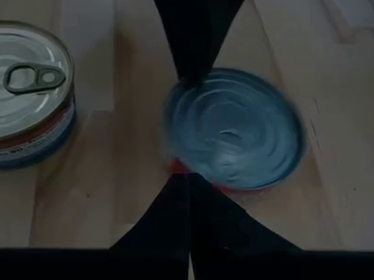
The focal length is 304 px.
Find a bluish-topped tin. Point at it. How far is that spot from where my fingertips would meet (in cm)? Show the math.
Where the fingertips would meet: pixel (183, 184), depth ≈ 10.9 cm
Bluish-topped tin: pixel (236, 131), depth ≈ 17.8 cm
Forward = object depth − fingertip depth = 17.8 − 10.9 = 6.9 cm
Right of the fingertips ≈ 3.7 cm
Down from the fingertips ≈ -1.9 cm
Straight-line distance = √(forward² + right² + down²) = √(6.9² + 3.7² + (-1.9)²) = 8.1 cm
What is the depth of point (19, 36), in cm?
18.3
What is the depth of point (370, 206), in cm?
19.7
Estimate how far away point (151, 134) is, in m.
0.21
